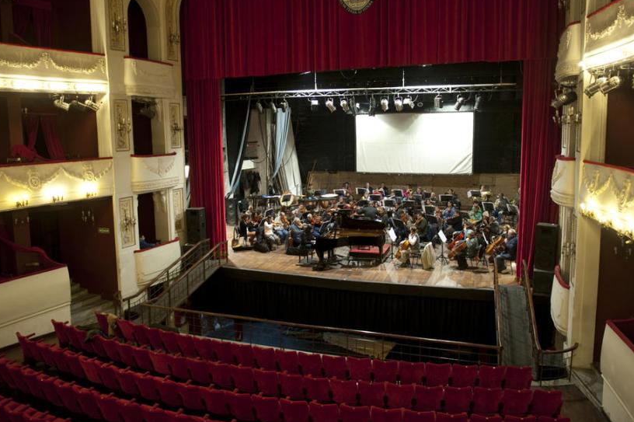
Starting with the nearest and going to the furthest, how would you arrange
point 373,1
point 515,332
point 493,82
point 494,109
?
point 515,332 < point 373,1 < point 493,82 < point 494,109

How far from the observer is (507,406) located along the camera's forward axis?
677 centimetres

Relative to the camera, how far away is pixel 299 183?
22.8 m

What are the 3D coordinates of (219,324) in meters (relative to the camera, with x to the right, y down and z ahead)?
(-2.62, 3.04, 13.72)

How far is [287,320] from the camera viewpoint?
13746 millimetres

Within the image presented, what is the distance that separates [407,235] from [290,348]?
499 centimetres

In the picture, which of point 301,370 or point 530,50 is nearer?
point 301,370

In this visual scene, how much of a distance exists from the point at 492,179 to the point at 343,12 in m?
9.66

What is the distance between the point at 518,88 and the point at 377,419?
475 inches

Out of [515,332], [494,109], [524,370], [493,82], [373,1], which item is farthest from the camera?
[494,109]

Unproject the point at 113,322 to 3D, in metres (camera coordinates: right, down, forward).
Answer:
(-3.89, 2.13, 9.75)

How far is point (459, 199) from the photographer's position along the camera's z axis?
2037 centimetres

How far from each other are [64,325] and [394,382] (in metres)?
6.44

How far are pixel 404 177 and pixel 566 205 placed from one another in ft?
38.2

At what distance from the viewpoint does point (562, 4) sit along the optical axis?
10812 millimetres

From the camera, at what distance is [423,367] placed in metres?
7.92

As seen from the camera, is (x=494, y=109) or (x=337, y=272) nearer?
(x=337, y=272)

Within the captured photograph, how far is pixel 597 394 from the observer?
8315mm

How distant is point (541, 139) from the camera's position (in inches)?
484

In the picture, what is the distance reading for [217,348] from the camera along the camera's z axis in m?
8.86

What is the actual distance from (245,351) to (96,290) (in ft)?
22.1

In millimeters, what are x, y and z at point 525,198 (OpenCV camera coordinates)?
(5169, -312, 12590)

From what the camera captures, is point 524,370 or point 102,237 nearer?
point 524,370
